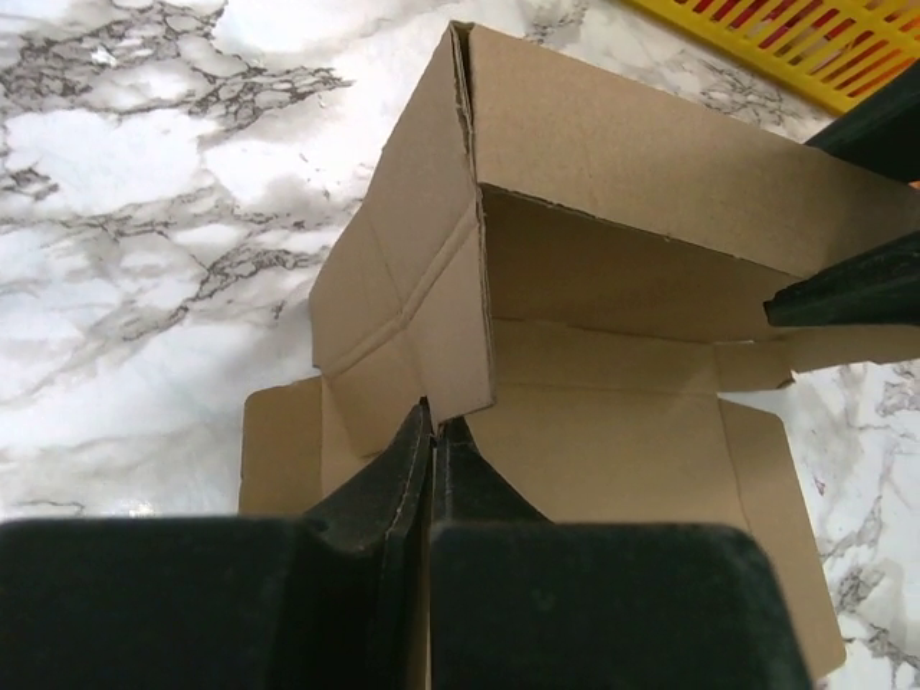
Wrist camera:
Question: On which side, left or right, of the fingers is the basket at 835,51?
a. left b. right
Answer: b.

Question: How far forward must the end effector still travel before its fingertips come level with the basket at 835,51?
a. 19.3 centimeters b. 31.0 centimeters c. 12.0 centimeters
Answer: b.

